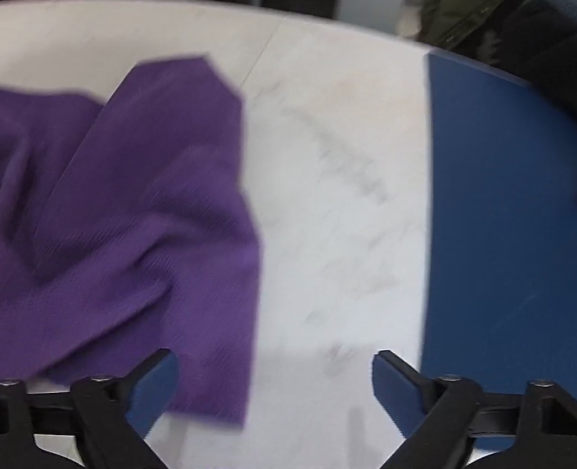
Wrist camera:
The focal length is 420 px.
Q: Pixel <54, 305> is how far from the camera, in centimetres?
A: 17.7 cm
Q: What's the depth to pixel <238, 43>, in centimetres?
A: 38.0 cm
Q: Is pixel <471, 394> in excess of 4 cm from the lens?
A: yes
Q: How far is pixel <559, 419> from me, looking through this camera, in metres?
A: 0.073 m
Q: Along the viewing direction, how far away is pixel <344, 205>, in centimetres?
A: 26.8 cm
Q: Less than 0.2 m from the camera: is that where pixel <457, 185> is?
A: no
